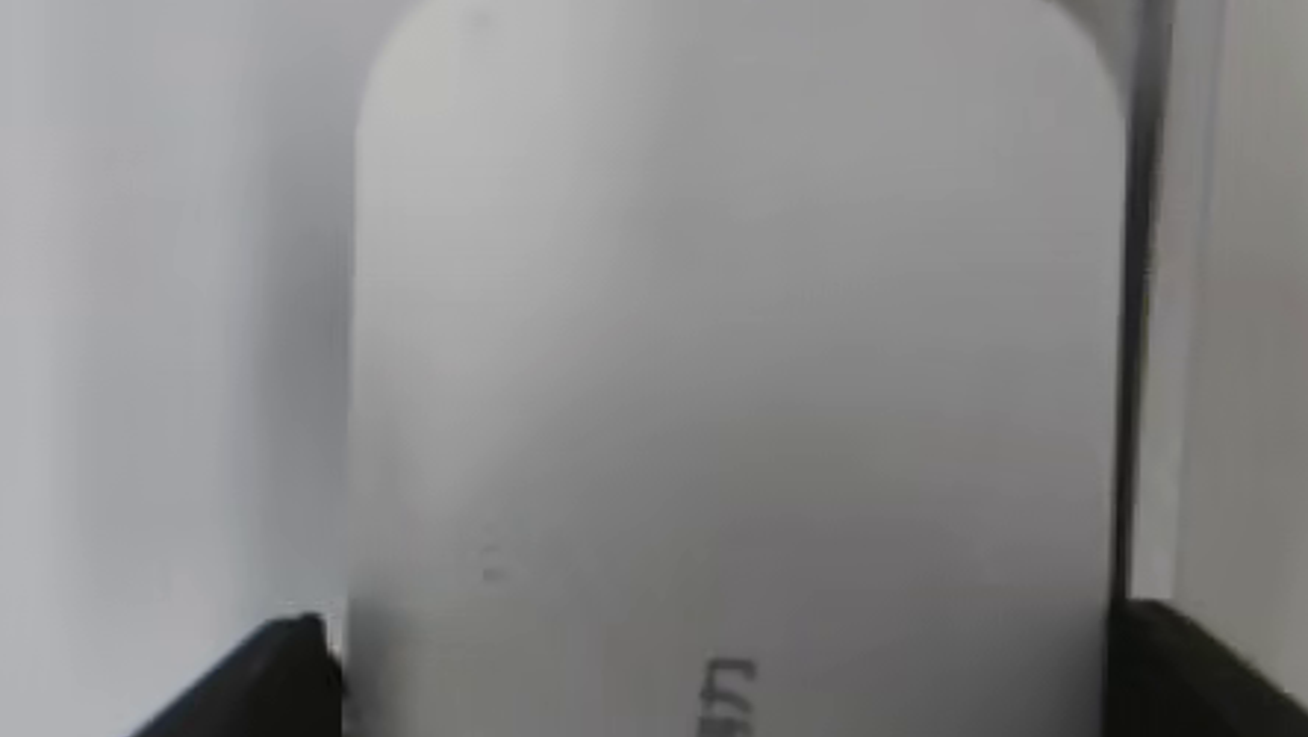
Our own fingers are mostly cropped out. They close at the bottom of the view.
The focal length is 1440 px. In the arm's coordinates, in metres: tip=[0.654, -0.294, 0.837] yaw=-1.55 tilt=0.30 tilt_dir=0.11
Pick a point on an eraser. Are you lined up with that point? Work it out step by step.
Eraser: at (732, 428)
Spot straight below the gripper: (711, 706)
Offset right in the picture ≈ 0.002 m
Offset up in the picture ≈ 0.025 m
Picture right, in the arm's axes = (cos(yaw), sin(yaw)) = (cos(-1.55), sin(-1.55)) = (0.021, -1.000)
Picture up, in the arm's axes = (-sin(yaw), cos(yaw)) = (1.000, 0.021)
Move = offset right × picture right + offset up × picture up = 0.002 × (0.021, -1.000) + 0.025 × (1.000, 0.021) = (0.025, -0.001) m
Target = tip + move = (0.654, -0.294) + (0.025, -0.001) = (0.679, -0.295) m
Distance to move = √(0.025² + (-0.001)²) = 0.025 m
Lined up (within 0.02 m)? 0.025 ≥ 0.02, so no
